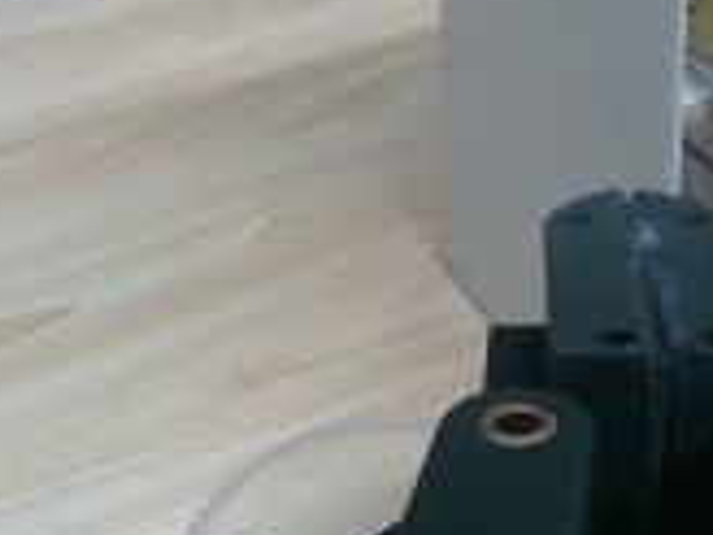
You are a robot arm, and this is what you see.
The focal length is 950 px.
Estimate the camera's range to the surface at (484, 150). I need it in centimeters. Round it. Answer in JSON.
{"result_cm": 27}

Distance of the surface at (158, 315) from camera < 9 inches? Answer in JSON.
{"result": false}

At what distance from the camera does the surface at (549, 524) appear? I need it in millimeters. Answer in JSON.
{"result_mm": 62}

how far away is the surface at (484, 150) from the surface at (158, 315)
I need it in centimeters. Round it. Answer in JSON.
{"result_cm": 12}

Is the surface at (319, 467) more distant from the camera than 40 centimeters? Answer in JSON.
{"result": false}

